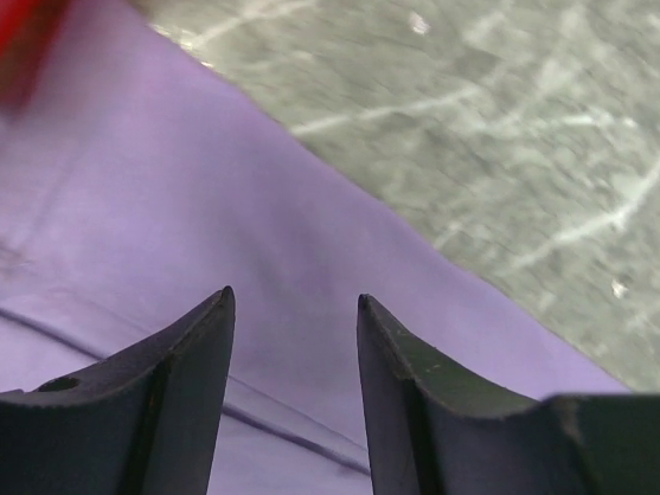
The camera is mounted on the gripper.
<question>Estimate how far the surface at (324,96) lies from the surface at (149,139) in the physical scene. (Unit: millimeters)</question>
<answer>Around 67 mm</answer>
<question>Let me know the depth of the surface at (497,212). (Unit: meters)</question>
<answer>Around 0.217 m</answer>
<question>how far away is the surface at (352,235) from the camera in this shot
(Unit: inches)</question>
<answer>Around 7.8 in</answer>
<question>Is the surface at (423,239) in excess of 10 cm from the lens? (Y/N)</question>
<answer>Y</answer>
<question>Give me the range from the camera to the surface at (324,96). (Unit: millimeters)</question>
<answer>Around 180 mm</answer>
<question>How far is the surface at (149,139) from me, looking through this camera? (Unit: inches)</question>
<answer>Around 6.5 in</answer>
